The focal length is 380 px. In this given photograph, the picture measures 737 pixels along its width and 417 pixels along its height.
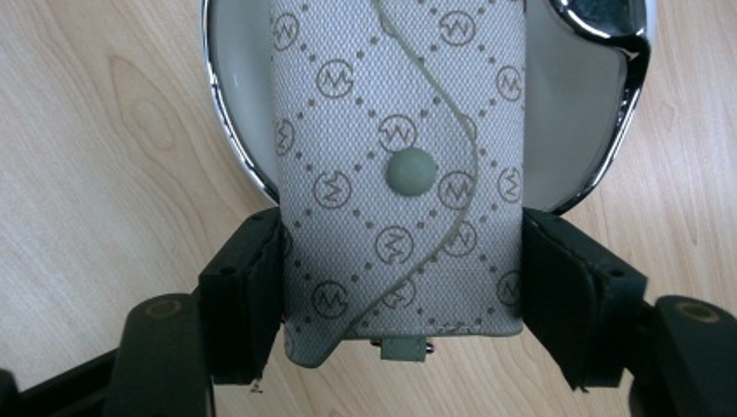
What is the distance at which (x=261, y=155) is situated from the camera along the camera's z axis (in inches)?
4.77

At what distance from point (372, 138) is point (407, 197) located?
1.5cm

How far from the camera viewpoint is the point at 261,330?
0.074m

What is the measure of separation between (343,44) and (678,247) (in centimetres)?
31.0

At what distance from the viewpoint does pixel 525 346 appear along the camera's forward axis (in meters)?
0.252

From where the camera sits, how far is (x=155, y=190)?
0.581 feet

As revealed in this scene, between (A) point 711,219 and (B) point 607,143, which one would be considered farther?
(A) point 711,219

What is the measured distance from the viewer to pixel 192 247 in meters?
0.186

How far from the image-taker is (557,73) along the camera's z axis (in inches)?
4.94

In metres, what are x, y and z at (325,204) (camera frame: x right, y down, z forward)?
(-0.009, -0.001, 0.081)

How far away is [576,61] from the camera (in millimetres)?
116

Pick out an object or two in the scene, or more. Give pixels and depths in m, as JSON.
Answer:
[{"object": "white chrome-rimmed bowl", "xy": [230, 131], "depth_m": 0.118}, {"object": "snap button", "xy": [400, 174], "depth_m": 0.079}]

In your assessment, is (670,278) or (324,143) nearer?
(324,143)

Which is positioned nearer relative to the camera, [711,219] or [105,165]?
[105,165]

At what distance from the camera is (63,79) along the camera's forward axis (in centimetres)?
16.0

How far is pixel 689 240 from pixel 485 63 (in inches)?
11.50

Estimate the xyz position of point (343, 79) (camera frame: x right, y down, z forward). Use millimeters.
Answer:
(-5, -27, 79)

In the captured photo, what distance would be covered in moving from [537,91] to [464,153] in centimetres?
7.4
